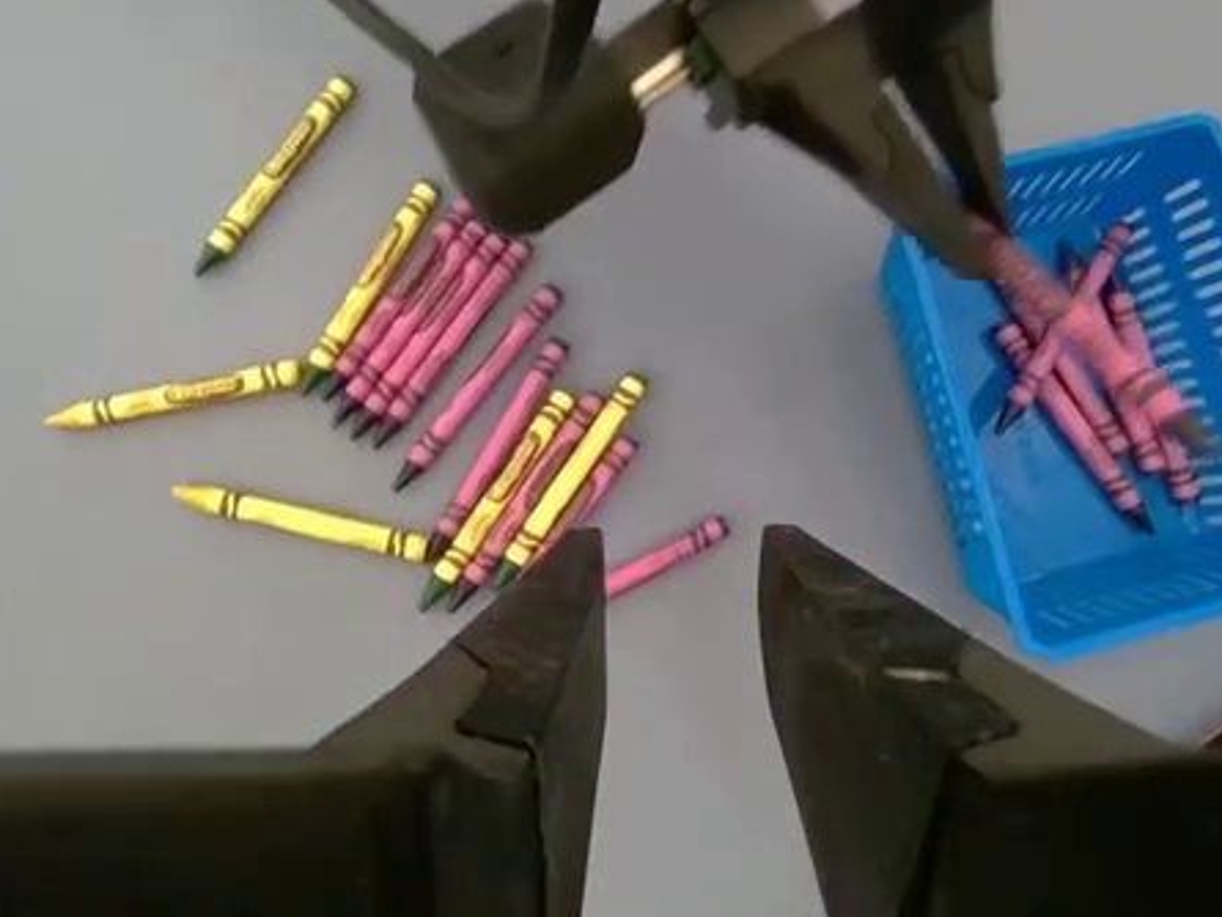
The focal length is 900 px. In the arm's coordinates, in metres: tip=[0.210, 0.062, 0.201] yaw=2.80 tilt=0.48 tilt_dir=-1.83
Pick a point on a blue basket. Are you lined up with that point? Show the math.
Blue basket: at (1088, 583)
Where the gripper would land: (662, 538)
Gap right in the picture ≈ 0.144 m
Gap up in the picture ≈ -0.015 m
Picture right, in the arm's axes = (cos(yaw), sin(yaw)) = (cos(2.80), sin(2.80)) = (-0.942, 0.335)
Picture up, in the arm's axes = (-sin(yaw), cos(yaw)) = (-0.335, -0.942)
Move = gap right × picture right + gap up × picture up = 0.144 × (-0.942, 0.335) + (-0.015) × (-0.335, -0.942) = (-0.131, 0.062) m
Target = tip + move = (0.210, 0.062) + (-0.131, 0.062) = (0.079, 0.124) m
Distance to move = √((-0.131)² + 0.062²) = 0.145 m
Lined up (within 0.02 m)? 0.145 ≥ 0.02, so no
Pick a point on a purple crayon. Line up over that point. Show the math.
Purple crayon: at (698, 542)
Where the gripper would land: (662, 538)
Gap right in the picture ≈ 0.013 m
Gap up in the picture ≈ -0.001 m
Picture right, in the arm's axes = (cos(yaw), sin(yaw)) = (cos(2.80), sin(2.80)) = (-0.942, 0.335)
Picture up, in the arm's axes = (-sin(yaw), cos(yaw)) = (-0.335, -0.942)
Move = gap right × picture right + gap up × picture up = 0.013 × (-0.942, 0.335) + (-0.001) × (-0.335, -0.942) = (-0.012, 0.005) m
Target = tip + move = (0.210, 0.062) + (-0.012, 0.005) = (0.198, 0.067) m
Distance to move = √((-0.012)² + 0.005²) = 0.013 m
Lined up before the move (within 0.02 m)? 0.013 < 0.02, so yes
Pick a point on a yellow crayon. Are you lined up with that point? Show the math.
Yellow crayon: at (330, 102)
Where the gripper would land: (662, 538)
Gap right in the picture ≈ -0.122 m
Gap up in the picture ≈ 0.159 m
Picture right, in the arm's axes = (cos(yaw), sin(yaw)) = (cos(2.80), sin(2.80)) = (-0.942, 0.335)
Picture up, in the arm's axes = (-sin(yaw), cos(yaw)) = (-0.335, -0.942)
Move = gap right × picture right + gap up × picture up = -0.122 × (-0.942, 0.335) + 0.159 × (-0.335, -0.942) = (0.062, -0.191) m
Target = tip + move = (0.210, 0.062) + (0.062, -0.191) = (0.272, -0.129) m
Distance to move = √(0.062² + (-0.191)²) = 0.201 m
Lined up (within 0.02 m)? 0.201 ≥ 0.02, so no
